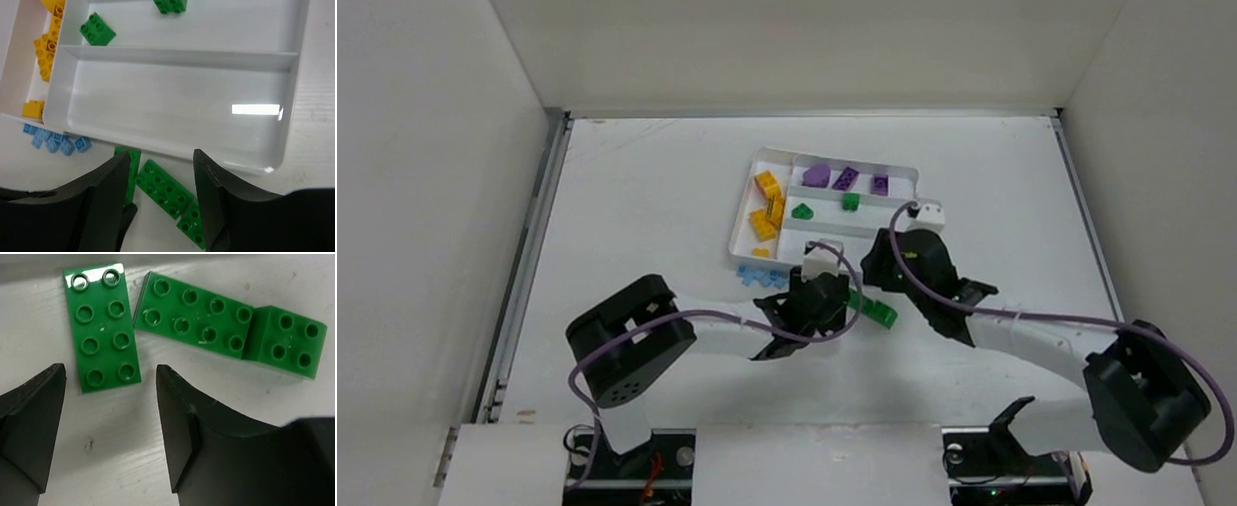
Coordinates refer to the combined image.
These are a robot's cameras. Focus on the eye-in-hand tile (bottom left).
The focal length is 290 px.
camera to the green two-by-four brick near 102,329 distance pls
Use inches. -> 5.8
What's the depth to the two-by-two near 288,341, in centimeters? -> 15.4
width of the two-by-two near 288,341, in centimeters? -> 4.1
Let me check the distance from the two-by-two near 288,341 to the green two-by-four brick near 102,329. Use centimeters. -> 9.9
